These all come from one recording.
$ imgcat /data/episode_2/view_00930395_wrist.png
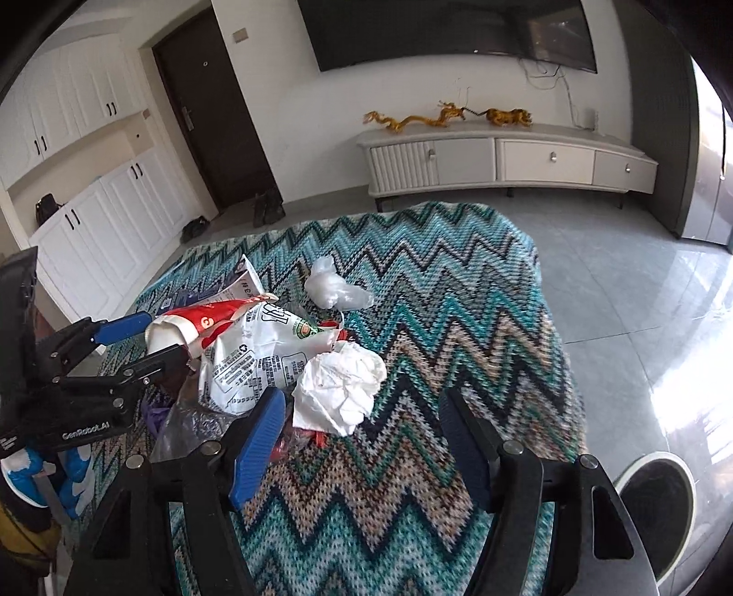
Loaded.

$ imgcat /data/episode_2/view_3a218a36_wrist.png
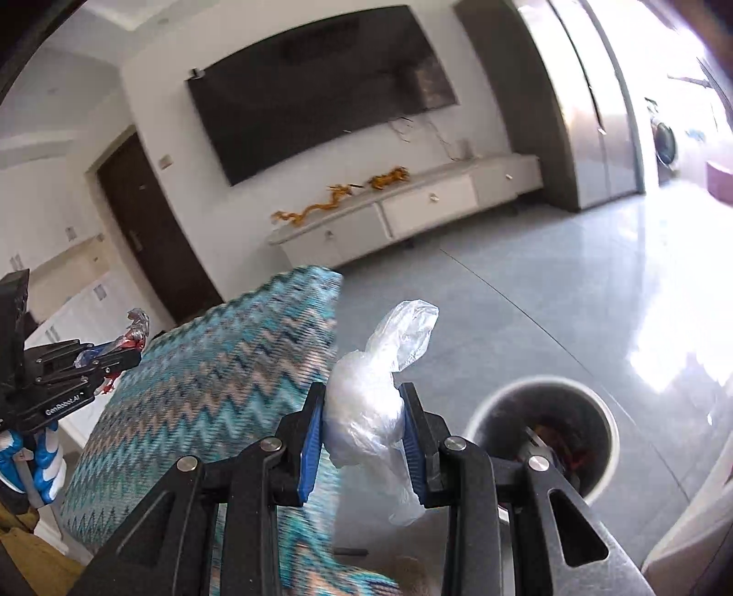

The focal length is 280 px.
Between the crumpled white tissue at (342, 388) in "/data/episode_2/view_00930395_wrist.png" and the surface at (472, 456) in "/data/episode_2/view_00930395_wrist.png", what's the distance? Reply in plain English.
approx 10.4 centimetres
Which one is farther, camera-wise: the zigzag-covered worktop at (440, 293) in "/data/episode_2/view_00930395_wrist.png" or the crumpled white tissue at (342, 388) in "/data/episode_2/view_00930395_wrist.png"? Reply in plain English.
The zigzag-covered worktop lies farther out.
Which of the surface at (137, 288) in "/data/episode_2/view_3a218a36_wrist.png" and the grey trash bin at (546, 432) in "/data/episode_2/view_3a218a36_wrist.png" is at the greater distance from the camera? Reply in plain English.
Looks like the surface at (137, 288) in "/data/episode_2/view_3a218a36_wrist.png".
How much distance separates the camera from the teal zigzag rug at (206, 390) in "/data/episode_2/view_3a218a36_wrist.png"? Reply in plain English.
Its depth is about 35.4 centimetres.
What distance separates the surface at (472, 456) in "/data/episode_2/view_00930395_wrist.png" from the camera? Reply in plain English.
That's 7.7 centimetres.
